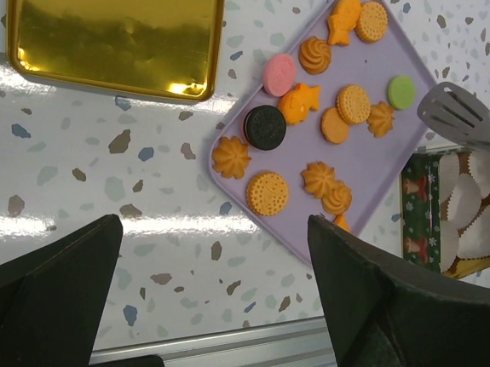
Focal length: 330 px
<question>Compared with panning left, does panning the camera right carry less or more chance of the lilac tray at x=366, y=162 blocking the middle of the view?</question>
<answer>more</answer>
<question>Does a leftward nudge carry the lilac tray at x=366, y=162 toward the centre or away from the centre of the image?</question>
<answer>toward the centre</answer>
